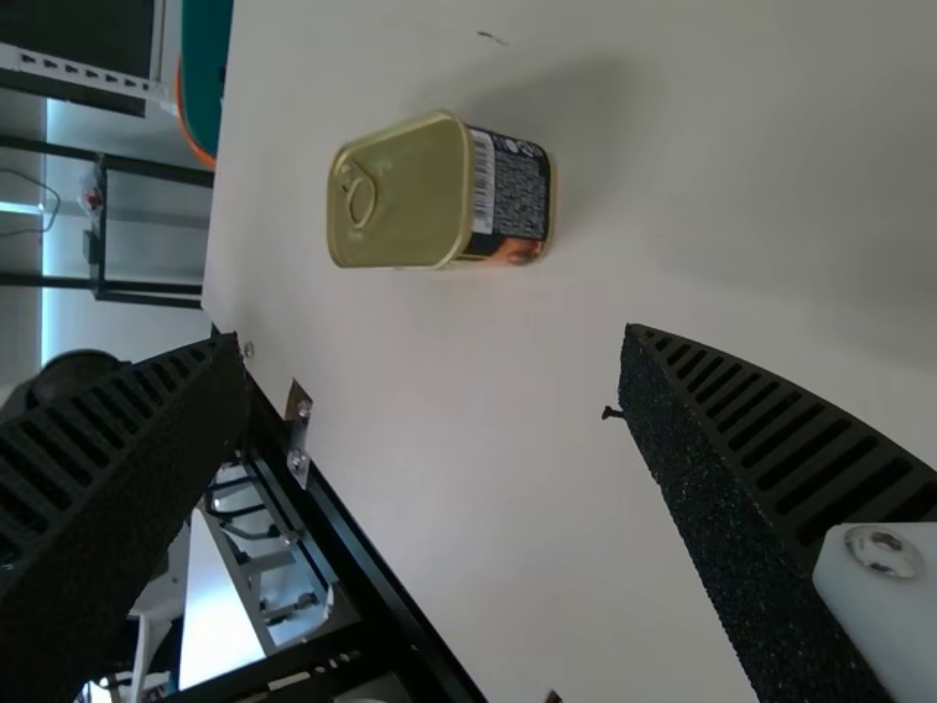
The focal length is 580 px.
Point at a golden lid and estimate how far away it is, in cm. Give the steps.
Pixel: (398, 182)
Endpoints: (399, 125), (399, 267)
Apparent size = 267 - 125 = 142 px
Real size: about 5.6 cm
Distance from the camera = focal length * real size / apparent size = 580 * 5.6 / 142 = 22.9 cm
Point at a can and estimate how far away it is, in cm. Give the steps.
Pixel: (434, 191)
Endpoints: (441, 110), (441, 267)
Apparent size = 267 - 110 = 157 px
Real size: about 5.7 cm
Distance from the camera = focal length * real size / apparent size = 580 * 5.7 / 157 = 21.1 cm
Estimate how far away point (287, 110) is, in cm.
42.4
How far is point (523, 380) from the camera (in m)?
0.25
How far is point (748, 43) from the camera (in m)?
0.17
